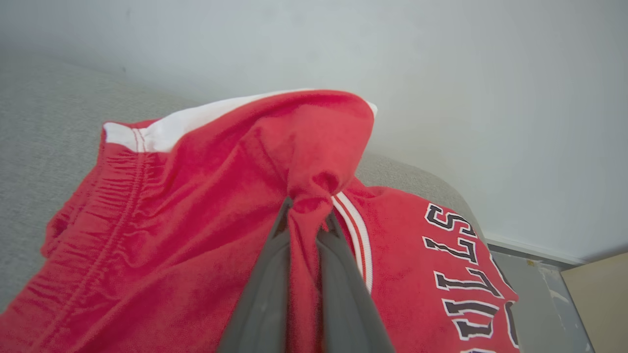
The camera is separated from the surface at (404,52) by 29.8cm.
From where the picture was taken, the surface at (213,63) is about 33.0cm away.
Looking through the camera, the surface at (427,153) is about 41.4cm away.
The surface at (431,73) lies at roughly 31.4cm from the camera.
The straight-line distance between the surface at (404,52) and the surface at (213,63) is 25.7cm.
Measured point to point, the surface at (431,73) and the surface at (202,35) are 30.4cm apart.
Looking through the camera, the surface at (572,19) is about 24.8cm away.
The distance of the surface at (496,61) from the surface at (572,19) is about 8.3cm.
